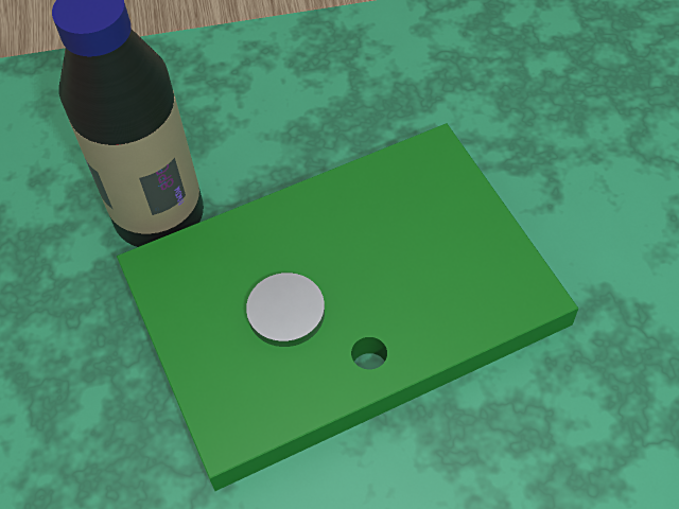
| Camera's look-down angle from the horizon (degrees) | 58 |
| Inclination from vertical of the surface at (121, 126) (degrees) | 1 |
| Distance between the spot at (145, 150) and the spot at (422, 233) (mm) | 144 |
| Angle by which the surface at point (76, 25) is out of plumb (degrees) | 90 |
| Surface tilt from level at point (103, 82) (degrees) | 68 |
